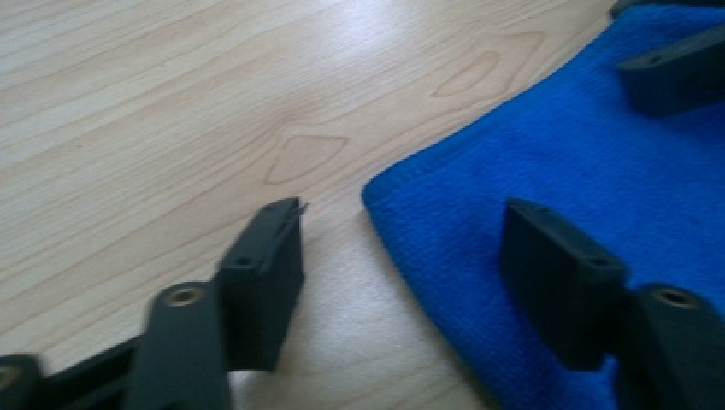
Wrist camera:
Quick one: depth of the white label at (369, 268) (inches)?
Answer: White label not visible.
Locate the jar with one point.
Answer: No jar in this image.
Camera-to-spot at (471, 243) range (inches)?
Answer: Approximately 3.7 in.
